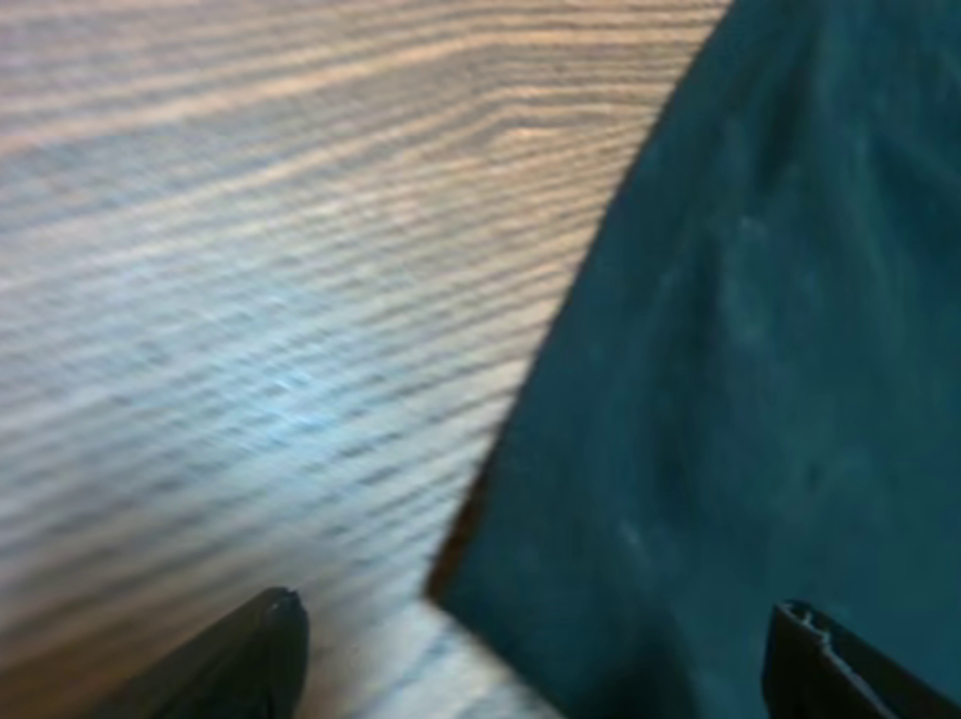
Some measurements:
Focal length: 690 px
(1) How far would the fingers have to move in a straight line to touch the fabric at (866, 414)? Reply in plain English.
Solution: The fingertips are 109mm from the fabric.
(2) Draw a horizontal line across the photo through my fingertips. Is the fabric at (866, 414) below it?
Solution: No.
